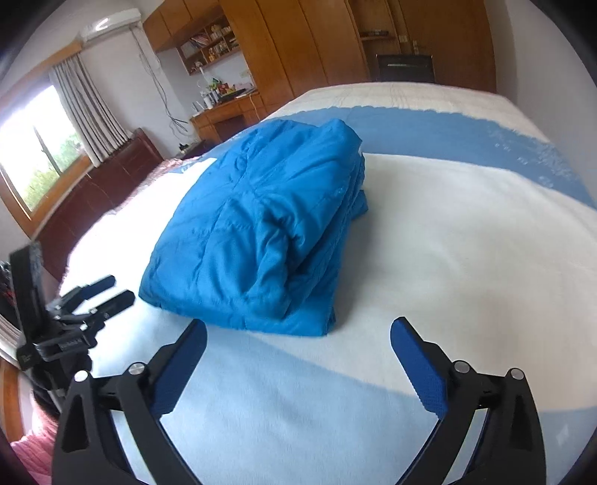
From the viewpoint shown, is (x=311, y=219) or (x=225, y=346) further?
(x=225, y=346)

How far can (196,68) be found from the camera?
7.103 feet

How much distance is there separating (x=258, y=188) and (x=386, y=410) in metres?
0.187

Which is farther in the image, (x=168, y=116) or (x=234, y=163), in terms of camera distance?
(x=168, y=116)

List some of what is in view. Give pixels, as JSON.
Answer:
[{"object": "dark wooden headboard", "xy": [101, 194]}, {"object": "curtained window", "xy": [37, 149]}, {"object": "pink sleeve", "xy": [34, 444]}]

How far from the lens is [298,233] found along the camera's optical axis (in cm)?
14.0

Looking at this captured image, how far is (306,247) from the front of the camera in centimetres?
14.1

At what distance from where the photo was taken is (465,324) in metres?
0.139

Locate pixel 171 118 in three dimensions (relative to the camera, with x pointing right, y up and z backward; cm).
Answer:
(-163.1, 173.8, -225.8)

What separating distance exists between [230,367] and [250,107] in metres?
2.658

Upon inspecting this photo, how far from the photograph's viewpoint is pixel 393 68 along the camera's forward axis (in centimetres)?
126.4

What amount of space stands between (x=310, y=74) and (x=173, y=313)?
7.420ft

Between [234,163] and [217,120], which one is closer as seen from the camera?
[234,163]

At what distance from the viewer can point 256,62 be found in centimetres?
167.8

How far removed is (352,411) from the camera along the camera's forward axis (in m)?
0.124

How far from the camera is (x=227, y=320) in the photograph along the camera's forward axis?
0.578 ft

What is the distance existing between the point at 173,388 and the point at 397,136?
586 millimetres

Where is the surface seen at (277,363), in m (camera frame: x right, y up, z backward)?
(-0.016, -0.084, -0.163)
